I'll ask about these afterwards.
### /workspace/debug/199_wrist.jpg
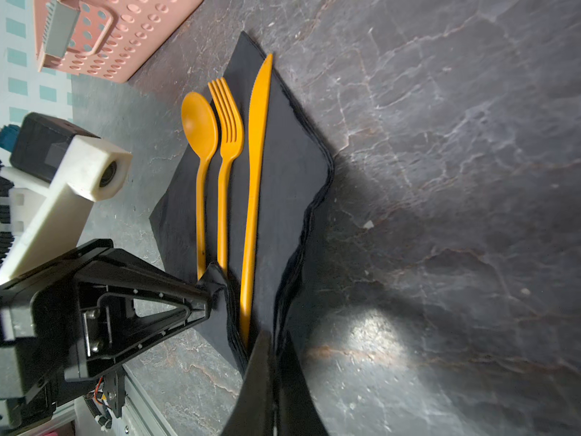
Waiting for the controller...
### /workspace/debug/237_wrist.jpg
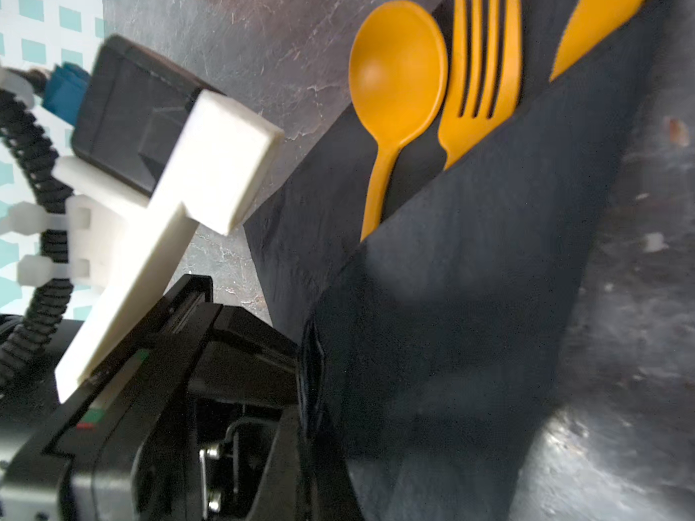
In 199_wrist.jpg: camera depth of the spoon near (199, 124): 0.17 m
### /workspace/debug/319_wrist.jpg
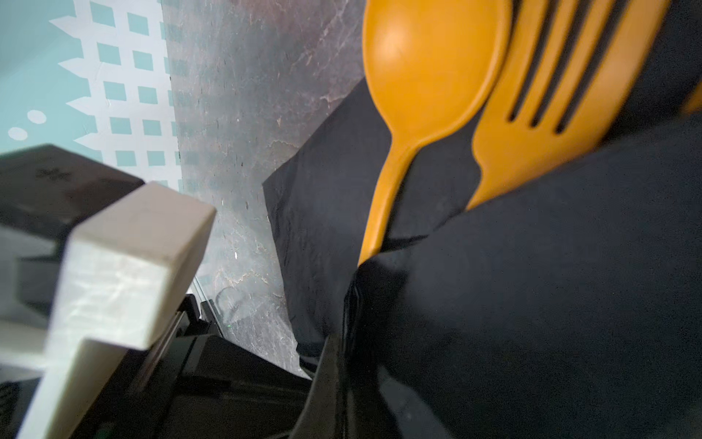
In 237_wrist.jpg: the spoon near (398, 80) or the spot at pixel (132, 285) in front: The spot at pixel (132, 285)
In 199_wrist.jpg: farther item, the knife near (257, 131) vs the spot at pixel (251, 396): The knife near (257, 131)
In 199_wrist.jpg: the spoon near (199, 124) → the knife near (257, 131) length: 0.06 m
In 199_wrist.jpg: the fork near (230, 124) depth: 0.16 m
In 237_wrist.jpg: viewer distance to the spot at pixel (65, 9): 0.47 m
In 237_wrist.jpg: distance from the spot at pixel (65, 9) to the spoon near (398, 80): 0.68 m
